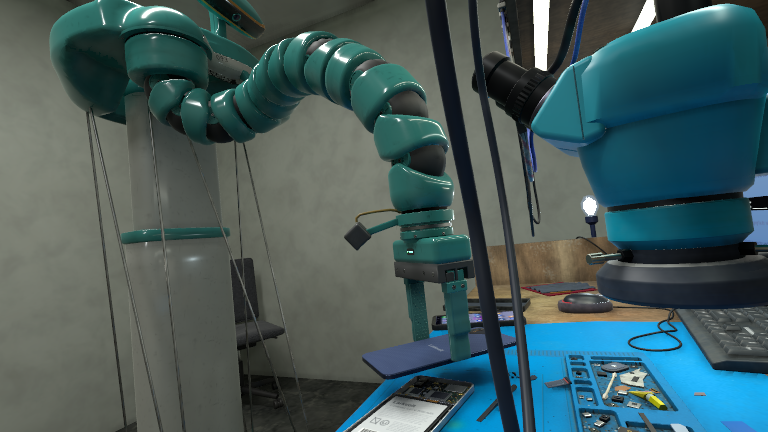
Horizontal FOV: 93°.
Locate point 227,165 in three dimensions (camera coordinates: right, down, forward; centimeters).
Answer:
(-125.0, -40.3, 289.9)

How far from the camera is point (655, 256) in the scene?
0.836ft

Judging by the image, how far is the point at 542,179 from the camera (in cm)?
198.6

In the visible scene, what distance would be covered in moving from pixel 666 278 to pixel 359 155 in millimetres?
2266

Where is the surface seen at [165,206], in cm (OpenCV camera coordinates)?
(-56.1, -2.4, 93.2)

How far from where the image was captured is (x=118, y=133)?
2286mm

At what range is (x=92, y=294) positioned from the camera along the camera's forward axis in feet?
6.728

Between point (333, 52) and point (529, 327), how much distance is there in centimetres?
54.5

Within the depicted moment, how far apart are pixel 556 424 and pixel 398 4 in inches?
99.81

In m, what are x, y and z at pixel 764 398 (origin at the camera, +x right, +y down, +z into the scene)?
(0.348, 0.167, 0.332)

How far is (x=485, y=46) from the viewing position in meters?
2.113

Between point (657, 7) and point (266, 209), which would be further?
point (266, 209)

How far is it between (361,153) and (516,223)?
1078 millimetres

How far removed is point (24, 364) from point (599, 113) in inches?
99.98

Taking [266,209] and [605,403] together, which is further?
[266,209]

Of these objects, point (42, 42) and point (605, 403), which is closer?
point (605, 403)

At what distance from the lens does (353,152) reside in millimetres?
2450

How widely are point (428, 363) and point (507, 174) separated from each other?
1842 millimetres

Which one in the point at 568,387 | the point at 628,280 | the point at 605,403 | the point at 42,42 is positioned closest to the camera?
the point at 628,280

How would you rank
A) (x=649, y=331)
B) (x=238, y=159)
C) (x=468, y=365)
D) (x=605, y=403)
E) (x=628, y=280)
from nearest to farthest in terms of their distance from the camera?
(x=628, y=280), (x=605, y=403), (x=468, y=365), (x=649, y=331), (x=238, y=159)

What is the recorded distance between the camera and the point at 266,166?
274.3 cm

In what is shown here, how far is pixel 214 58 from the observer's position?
85.2 cm

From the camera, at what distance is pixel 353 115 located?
2.453 metres
